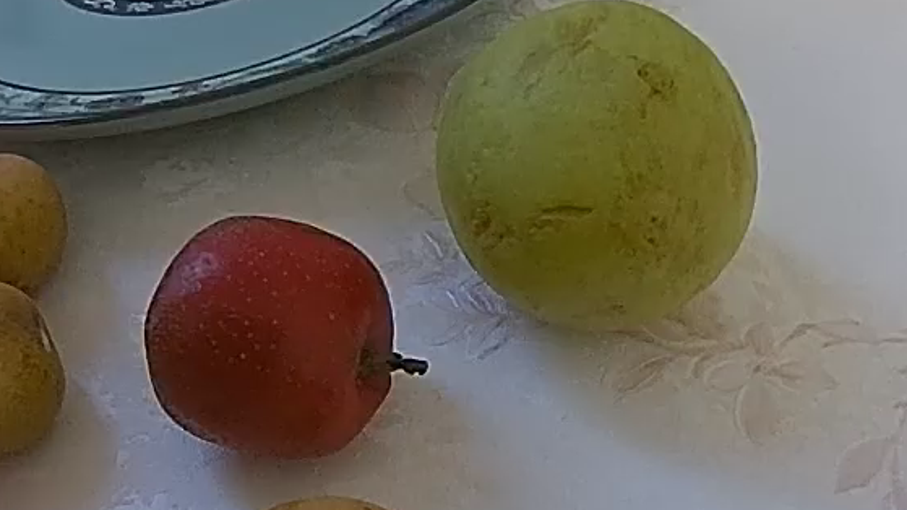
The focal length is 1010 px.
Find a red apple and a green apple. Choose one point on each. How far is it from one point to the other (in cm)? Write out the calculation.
Red apple: at (271, 324), depth: about 11.7 cm
Green apple: at (596, 140), depth: about 12.0 cm
Gap in the image plane: about 4.5 cm
Depth gap = 12.0 - 11.7 = 0.3 cm
Total distance = sqrt(gap in the image plane^2 + depth gap^2) = sqrt(4.5^2 + 0.3^2) = 4.5 cm
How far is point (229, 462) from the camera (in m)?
0.133
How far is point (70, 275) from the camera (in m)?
0.153
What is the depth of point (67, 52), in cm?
18.4
